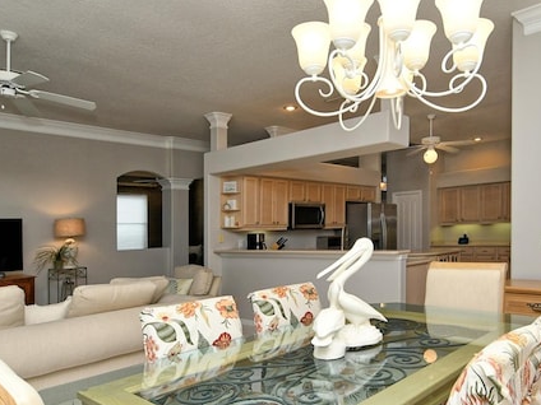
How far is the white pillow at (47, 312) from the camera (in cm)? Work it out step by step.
Endpoints: (24, 313), (71, 302)
Physical size ~ 29.8 cm
Apparent size = sqrt((71 - 24)**2 + (313 - 302)**2) = 48 px
Focal length ~ 430 px
Depth = focal length * physical size / apparent size = 430 * 29.8 / 48 = 267.0 cm
